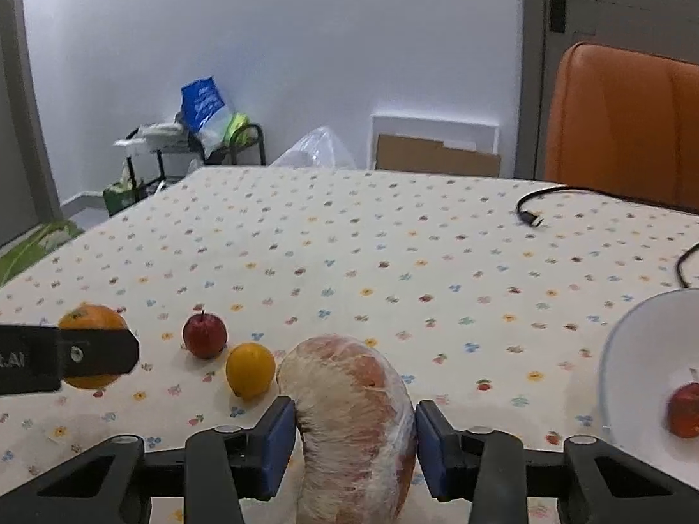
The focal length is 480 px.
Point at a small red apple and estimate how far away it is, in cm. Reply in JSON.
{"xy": [204, 335], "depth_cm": 24.3}
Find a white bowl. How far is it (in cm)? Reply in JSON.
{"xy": [645, 333], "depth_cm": 19.8}
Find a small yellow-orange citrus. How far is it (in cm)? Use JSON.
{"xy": [250, 369], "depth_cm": 21.8}
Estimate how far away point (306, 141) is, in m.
1.619
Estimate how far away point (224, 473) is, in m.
0.077
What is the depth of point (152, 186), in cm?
208.8
